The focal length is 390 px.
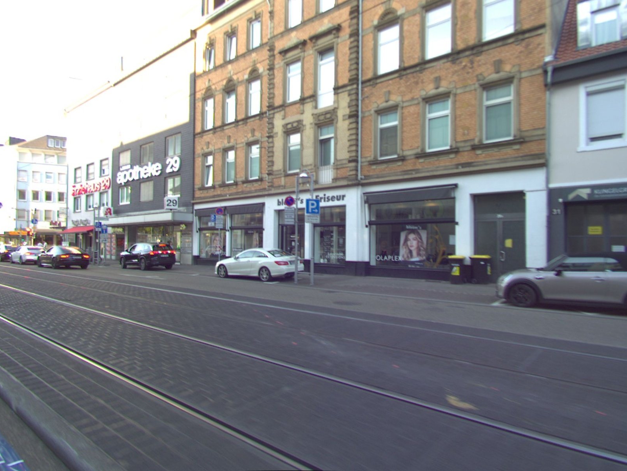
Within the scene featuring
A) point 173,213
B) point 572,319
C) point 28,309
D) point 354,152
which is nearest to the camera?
point 28,309

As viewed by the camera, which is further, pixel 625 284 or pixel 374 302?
pixel 374 302

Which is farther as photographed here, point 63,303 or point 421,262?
point 421,262

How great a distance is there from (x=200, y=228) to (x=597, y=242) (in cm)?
2197

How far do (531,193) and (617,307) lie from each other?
5777 mm

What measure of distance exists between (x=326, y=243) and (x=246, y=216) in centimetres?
668

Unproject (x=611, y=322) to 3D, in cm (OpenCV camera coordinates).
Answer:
(630, 179, 864)

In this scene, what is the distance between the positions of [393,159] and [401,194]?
5.82 ft

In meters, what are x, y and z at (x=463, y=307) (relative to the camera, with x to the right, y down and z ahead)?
(4.01, 1.88, 10.78)

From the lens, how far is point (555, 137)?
1379cm

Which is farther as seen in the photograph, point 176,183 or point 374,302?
point 176,183

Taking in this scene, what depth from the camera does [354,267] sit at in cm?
1826

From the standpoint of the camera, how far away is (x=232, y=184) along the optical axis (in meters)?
24.4

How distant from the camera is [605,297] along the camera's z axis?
9455 millimetres

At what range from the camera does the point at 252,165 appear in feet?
77.7

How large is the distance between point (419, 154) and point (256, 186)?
398 inches

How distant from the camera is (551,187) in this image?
1377 centimetres

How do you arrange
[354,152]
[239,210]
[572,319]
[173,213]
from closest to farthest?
[572,319]
[354,152]
[239,210]
[173,213]

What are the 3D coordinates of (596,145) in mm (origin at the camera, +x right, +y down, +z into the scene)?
(9185, -2841, 13218)

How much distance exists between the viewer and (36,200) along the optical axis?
65827mm

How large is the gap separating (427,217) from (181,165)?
17.9 metres

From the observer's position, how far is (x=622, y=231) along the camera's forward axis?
12918 millimetres

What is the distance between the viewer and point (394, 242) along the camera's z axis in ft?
78.6
